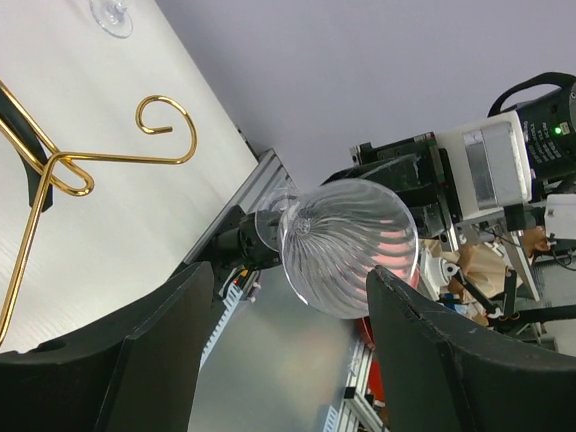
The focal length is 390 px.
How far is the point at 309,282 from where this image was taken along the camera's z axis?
0.15 m

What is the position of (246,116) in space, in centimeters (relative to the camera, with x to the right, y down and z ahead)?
(-9.2, -22.0, 87.0)

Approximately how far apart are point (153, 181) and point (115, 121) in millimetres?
103

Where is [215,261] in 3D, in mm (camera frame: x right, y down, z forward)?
(-121, 76, 652)

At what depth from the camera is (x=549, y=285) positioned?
435.5 centimetres

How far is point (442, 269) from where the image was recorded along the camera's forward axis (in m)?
1.46

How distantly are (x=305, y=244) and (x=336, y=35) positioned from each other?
0.65 metres

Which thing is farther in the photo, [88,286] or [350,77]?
[350,77]

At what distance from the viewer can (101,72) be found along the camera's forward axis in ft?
1.90

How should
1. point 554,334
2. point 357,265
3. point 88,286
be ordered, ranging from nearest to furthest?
point 357,265 → point 88,286 → point 554,334

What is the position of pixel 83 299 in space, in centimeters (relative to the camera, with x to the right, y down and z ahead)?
(-25.1, 10.2, 47.2)

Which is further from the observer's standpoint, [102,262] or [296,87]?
[296,87]

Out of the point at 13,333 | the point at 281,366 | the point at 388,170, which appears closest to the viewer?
the point at 388,170

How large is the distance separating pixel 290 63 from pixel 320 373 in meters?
0.64

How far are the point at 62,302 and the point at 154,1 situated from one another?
0.56 m

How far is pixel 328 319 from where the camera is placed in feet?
2.99

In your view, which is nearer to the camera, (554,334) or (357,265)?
(357,265)

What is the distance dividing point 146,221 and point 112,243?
6.7 cm

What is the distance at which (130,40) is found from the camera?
644mm

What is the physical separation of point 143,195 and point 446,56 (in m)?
0.55

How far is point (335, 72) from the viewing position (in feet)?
2.45

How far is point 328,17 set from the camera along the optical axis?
69.3 centimetres

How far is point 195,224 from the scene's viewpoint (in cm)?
65.8
